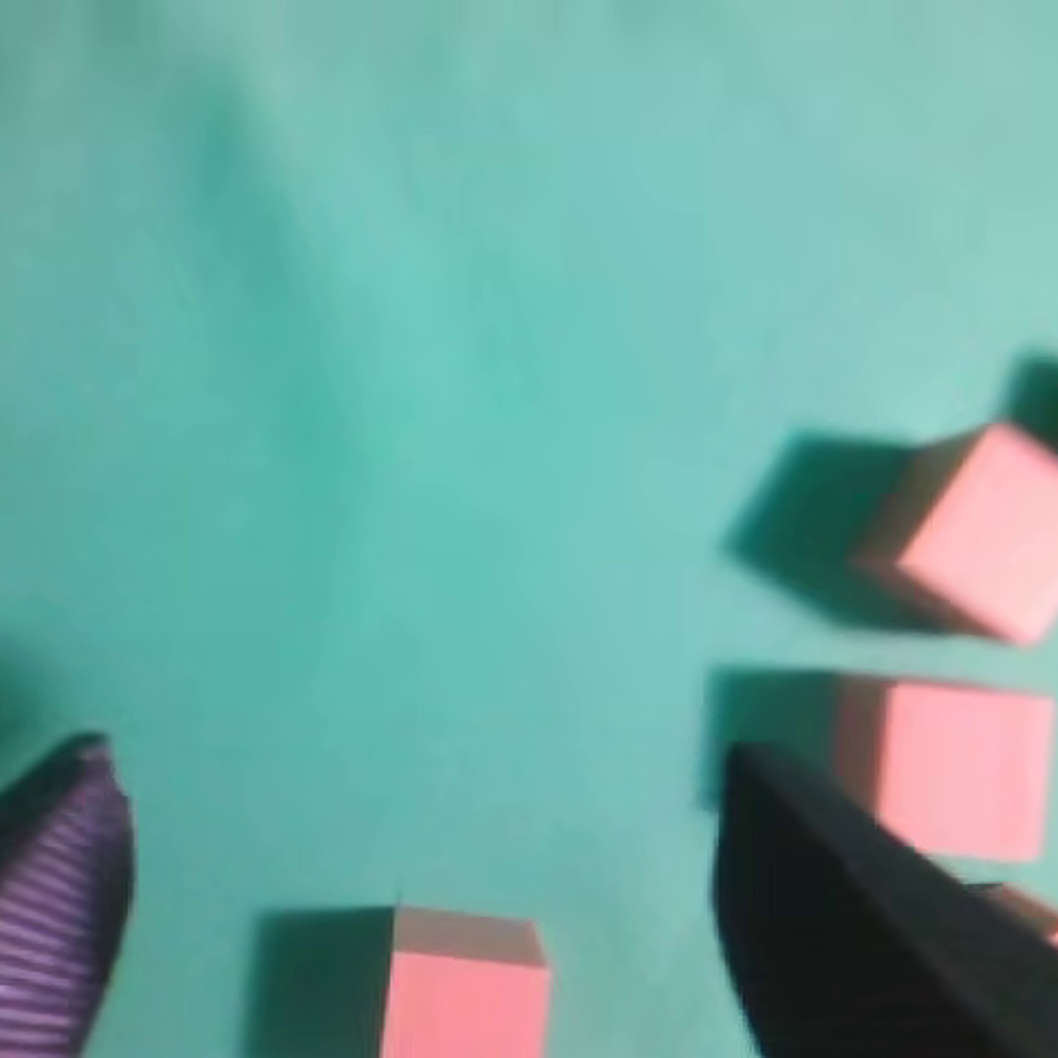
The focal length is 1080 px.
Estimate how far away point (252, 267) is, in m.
0.23
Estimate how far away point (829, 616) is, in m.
0.23
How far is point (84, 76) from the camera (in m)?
0.24
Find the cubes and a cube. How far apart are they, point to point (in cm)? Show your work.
Cubes: at (944, 763), depth ≈ 19.7 cm
Cube: at (463, 984), depth ≈ 19.9 cm
Gap in the image plane ≈ 9.6 cm
Depth gap = 19.9 - 19.7 = 0.2 cm
Straight-line distance = √(gap in the image plane² + depth gap²) = √(9.6² + 0.2²) = 9.6 cm
